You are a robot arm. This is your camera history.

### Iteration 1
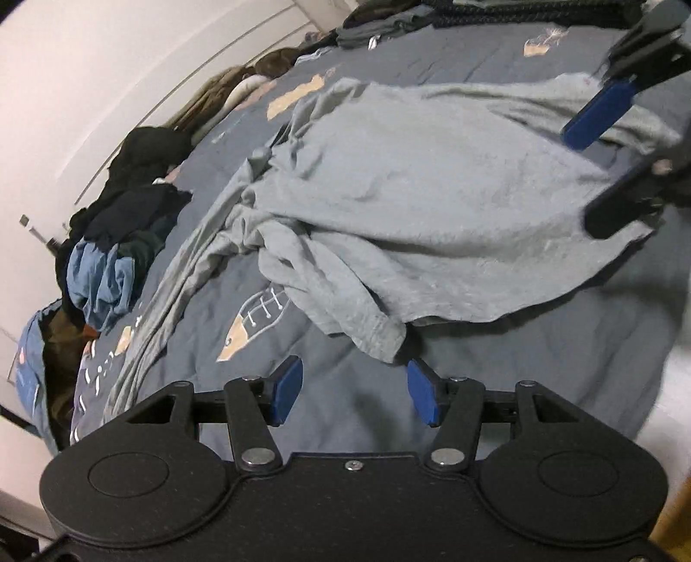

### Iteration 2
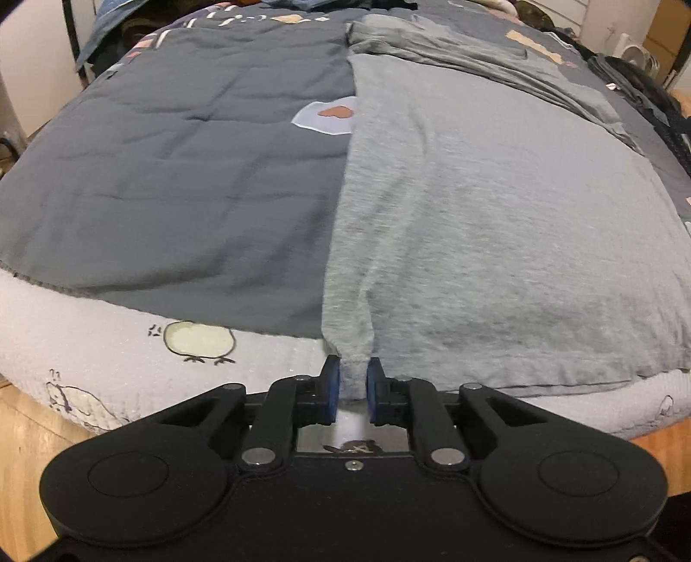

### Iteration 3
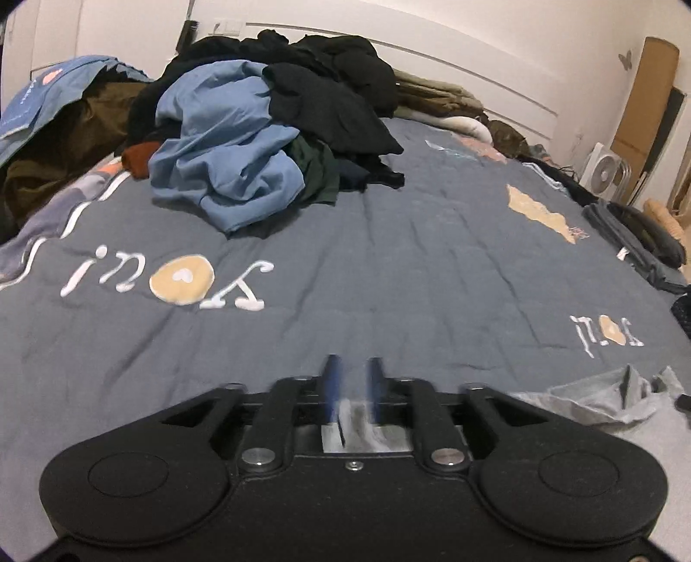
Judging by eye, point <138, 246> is 0.26 m from the camera.
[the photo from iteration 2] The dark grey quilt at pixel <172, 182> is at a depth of 0.18 m.
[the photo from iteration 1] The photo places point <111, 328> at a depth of 0.52 m.
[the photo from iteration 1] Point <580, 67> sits 0.24 m from the camera.
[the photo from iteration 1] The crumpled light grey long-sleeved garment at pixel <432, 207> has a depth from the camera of 0.23 m.
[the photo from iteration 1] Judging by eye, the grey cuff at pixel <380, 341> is 0.18 m from the camera.
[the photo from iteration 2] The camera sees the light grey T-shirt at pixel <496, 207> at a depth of 0.20 m.
